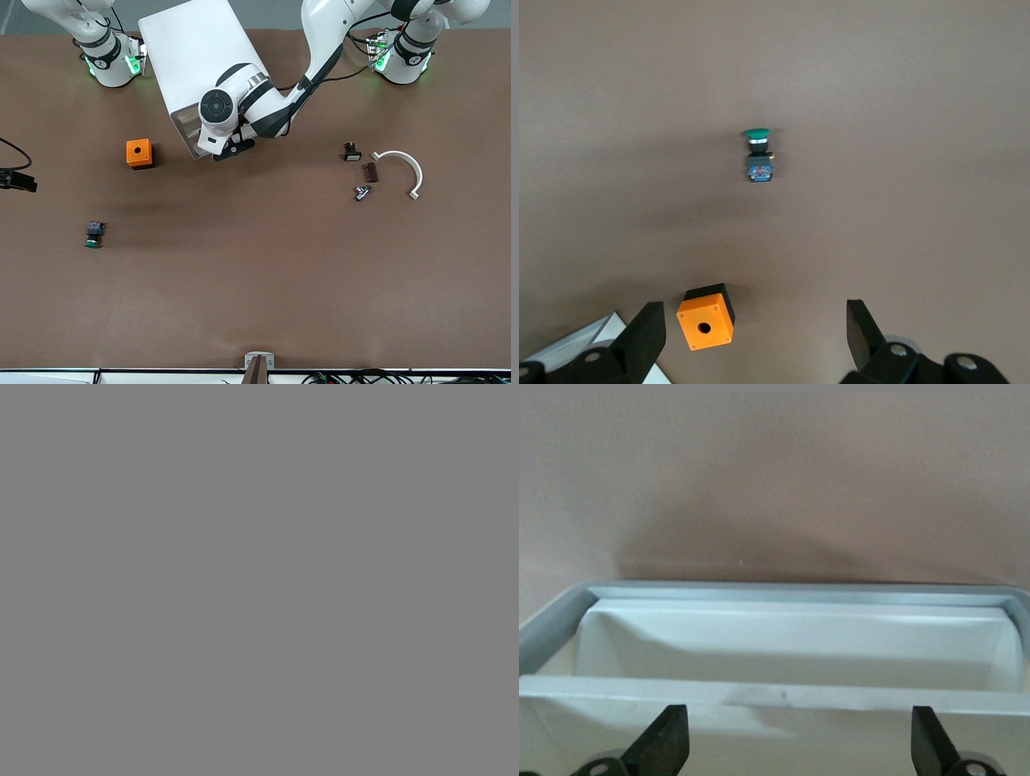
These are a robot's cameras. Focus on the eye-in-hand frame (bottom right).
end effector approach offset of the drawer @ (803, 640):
65 mm.
